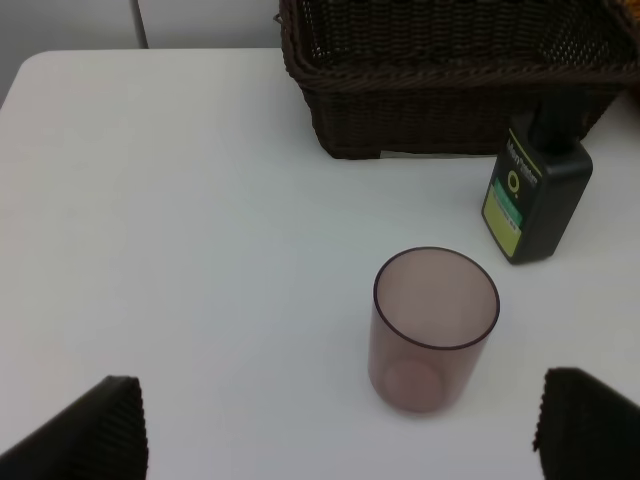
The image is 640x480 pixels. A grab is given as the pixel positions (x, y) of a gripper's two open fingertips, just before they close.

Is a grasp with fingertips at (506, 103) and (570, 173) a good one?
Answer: Yes

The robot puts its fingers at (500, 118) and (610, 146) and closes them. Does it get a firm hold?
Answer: Yes

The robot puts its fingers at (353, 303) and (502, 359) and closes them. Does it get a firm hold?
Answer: Yes

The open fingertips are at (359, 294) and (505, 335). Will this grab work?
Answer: Yes

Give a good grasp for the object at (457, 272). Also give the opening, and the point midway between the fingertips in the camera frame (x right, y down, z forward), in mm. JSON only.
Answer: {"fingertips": [[354, 299], [507, 346]], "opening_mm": 90, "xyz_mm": [59, 45, 350]}

